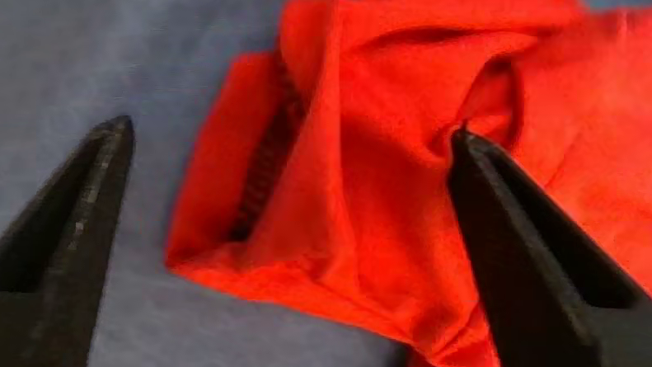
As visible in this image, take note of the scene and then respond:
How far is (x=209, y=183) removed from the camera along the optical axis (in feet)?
0.414

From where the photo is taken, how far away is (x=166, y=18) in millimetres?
126

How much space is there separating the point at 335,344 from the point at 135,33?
0.098 meters

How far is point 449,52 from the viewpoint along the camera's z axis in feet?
0.438

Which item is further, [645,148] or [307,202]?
[645,148]

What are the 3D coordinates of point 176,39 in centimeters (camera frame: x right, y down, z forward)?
(-3.7, -3.5, 12.7)

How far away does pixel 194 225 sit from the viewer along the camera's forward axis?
4.98 inches

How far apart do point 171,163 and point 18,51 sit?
1.82 inches

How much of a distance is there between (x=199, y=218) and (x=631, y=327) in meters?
0.085

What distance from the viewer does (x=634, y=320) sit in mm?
83

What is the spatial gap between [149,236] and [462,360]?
85mm

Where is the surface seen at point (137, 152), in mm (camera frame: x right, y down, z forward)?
(-46, -8, 126)

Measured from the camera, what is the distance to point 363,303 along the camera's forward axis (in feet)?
0.433

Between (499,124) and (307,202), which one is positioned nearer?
(307,202)

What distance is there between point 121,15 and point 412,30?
7.0cm

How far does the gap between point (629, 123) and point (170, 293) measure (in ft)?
0.433

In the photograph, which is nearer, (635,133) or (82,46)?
(82,46)

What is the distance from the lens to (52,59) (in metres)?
0.119

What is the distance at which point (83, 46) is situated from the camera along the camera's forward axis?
11.9cm

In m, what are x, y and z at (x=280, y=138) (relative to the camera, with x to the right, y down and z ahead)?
(-0.011, -0.011, 0.130)

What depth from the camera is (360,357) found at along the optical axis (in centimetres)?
15.7
